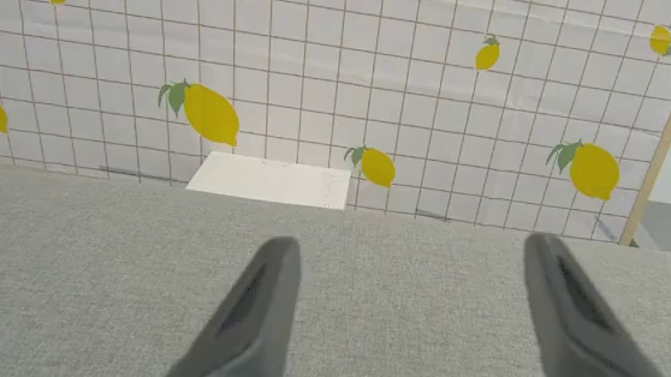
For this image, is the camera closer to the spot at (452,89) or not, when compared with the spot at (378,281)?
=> no
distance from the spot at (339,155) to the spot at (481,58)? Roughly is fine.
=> 10 inches
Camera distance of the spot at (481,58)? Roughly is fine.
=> 32 inches
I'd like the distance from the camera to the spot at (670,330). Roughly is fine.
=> 12 inches
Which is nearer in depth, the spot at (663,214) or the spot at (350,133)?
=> the spot at (350,133)
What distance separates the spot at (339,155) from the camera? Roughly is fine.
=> 36 inches
